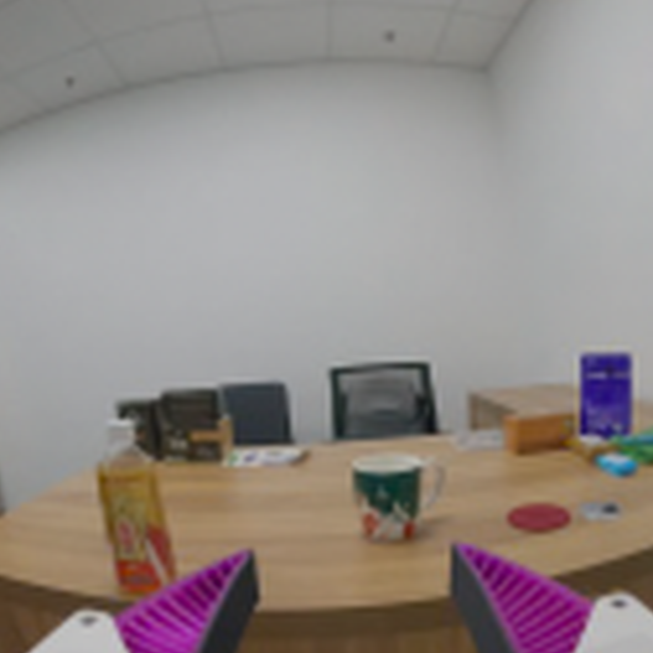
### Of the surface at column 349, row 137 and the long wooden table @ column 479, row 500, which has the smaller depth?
the long wooden table @ column 479, row 500

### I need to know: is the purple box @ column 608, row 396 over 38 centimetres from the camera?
yep

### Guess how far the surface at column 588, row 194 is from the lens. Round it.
148 centimetres

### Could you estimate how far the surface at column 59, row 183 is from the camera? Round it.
211 centimetres

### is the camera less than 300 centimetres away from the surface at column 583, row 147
yep

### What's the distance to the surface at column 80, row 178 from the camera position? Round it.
211 centimetres

